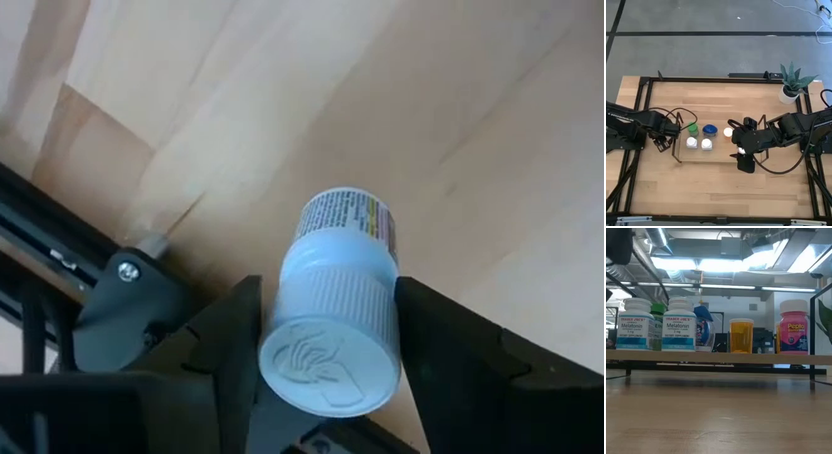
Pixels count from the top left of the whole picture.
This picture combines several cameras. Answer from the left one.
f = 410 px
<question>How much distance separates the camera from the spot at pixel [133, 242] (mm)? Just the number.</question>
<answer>202</answer>
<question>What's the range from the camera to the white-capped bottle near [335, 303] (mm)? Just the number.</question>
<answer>90</answer>
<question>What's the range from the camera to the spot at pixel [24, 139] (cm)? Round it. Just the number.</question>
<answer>19</answer>
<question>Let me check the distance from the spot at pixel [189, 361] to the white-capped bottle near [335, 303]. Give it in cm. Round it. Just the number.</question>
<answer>4</answer>
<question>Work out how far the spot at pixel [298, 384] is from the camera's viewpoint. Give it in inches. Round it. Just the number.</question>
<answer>4</answer>
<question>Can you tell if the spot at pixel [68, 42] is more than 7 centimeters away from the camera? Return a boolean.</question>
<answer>true</answer>
